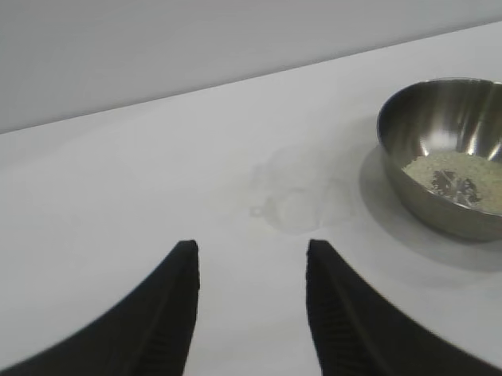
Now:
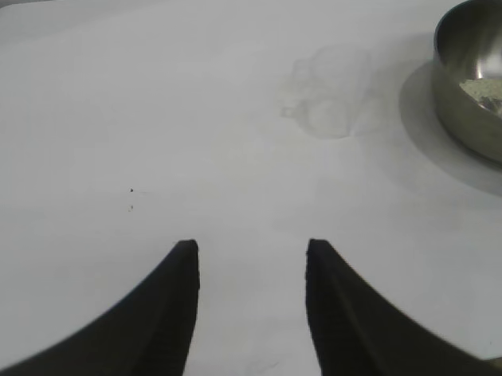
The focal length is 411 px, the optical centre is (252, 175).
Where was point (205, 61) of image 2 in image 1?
[170, 174]
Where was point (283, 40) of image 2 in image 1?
[242, 142]
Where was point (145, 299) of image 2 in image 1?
on the gripper
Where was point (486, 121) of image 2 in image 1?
[440, 203]
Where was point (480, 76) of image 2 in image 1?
[426, 153]
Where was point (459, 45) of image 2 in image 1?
[402, 128]
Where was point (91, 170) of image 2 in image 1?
[65, 307]
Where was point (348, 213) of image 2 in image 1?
hidden
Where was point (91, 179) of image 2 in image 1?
[66, 317]
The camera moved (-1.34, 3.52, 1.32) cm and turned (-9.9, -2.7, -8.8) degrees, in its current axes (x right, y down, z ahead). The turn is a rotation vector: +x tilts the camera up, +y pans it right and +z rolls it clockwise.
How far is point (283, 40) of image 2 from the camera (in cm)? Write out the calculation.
In image 1: (242, 142)
Lens distortion: small
Corrected for the turn = (242, 142) rotated by (9.9, 2.7, 8.8) degrees = (272, 69)
Parallax in y = 69 - 40 = 29 px
Pixels from centre = 69 - 175 = -106 px
Depth = (focal length * move down - pixels from centre * move ahead) / parallax = (411 * 3.52 - (-106) * 1.32) / 29 = (1446.72 - (-139.92)) / 29 = 1586.64 / 29 = 54.7 cm
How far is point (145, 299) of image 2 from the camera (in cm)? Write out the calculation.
In image 1: it moves with the camera, so can't triangulate
Estimated depth ~ 8.7 cm
